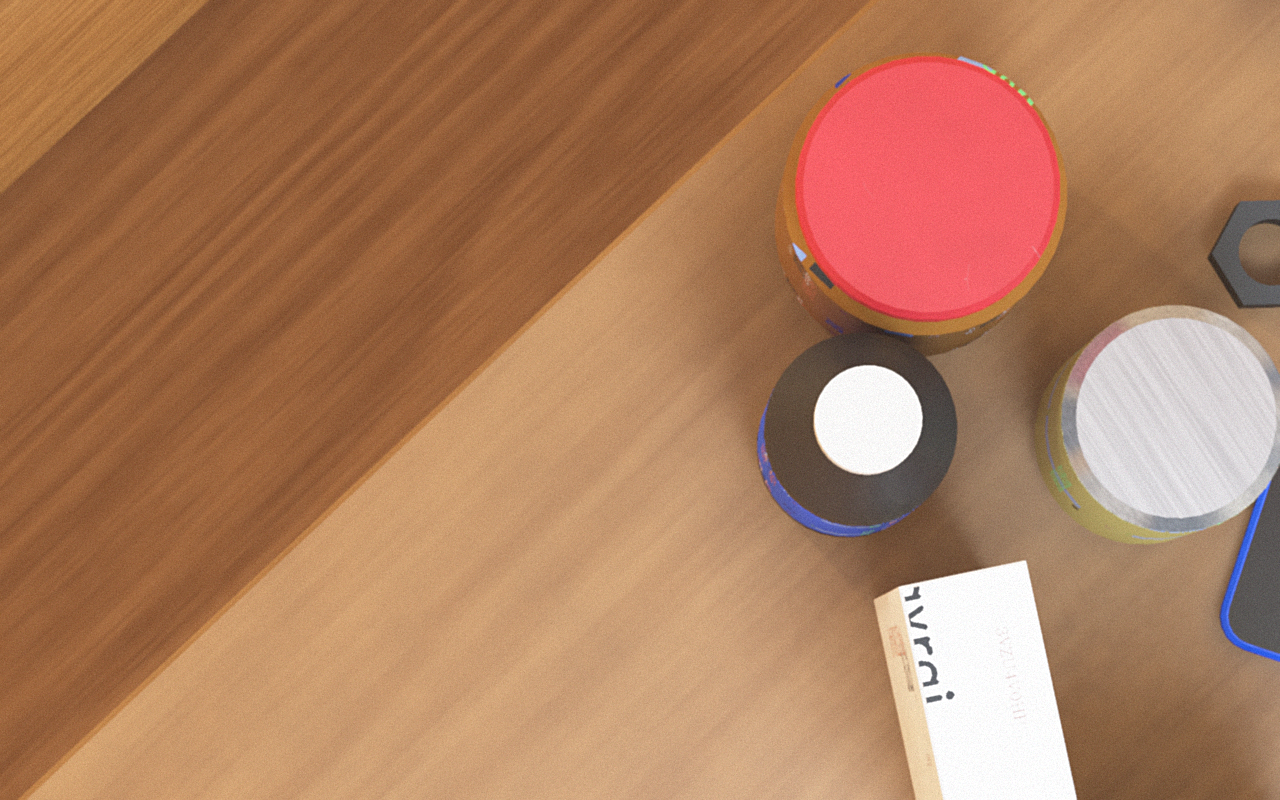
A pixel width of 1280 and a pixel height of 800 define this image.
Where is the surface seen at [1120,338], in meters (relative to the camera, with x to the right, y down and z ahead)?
(0.139, -0.018, 1.674)

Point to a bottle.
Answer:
(856,435)

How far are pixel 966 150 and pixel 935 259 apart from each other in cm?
3.3

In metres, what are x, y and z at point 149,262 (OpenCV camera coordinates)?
(-0.226, -0.063, 2.659)

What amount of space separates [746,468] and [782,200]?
12.5cm

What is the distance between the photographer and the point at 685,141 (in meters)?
2.662

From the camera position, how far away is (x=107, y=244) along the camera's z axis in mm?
2660

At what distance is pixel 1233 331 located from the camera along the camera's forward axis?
5.498ft

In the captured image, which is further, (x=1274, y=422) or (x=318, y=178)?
(x=318, y=178)

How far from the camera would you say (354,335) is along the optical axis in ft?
8.719

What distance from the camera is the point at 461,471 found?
1794 millimetres

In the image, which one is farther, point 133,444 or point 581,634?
point 133,444

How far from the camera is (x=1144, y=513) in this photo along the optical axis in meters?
1.672

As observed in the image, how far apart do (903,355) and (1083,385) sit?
53 millimetres

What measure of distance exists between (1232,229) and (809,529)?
0.525ft

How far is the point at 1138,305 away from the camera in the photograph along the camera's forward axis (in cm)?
179.7

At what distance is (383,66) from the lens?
2.664 m

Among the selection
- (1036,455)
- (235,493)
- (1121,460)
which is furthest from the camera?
(235,493)
